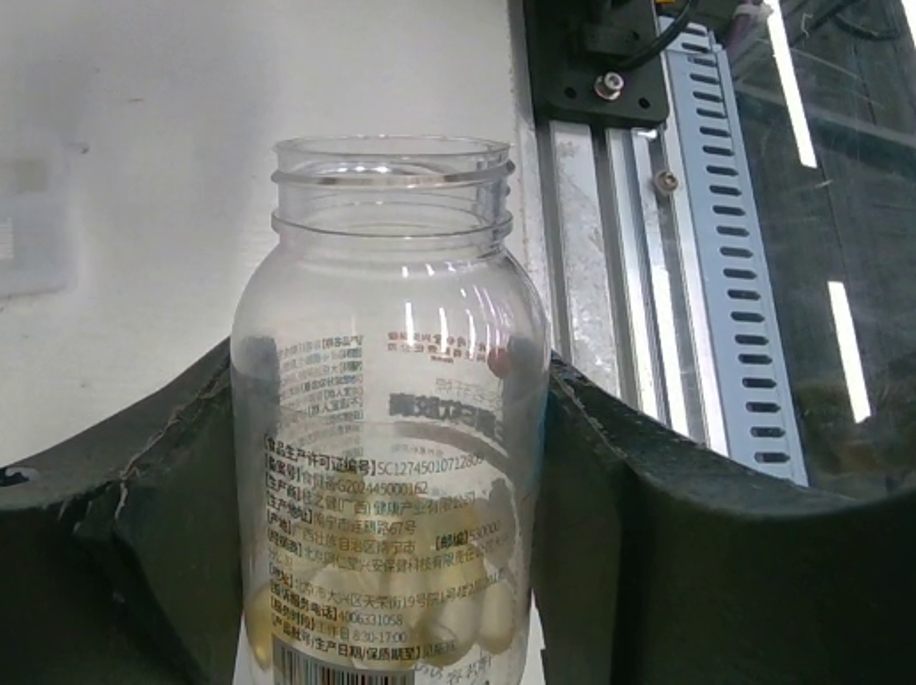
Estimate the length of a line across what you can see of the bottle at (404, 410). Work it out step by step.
True size ~ 4.7 cm
Edge pixels: (234, 410), (543, 410)
Size in pixels = 543 - 234 = 309 px
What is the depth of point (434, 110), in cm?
31.6
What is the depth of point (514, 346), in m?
0.099
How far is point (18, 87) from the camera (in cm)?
27.3
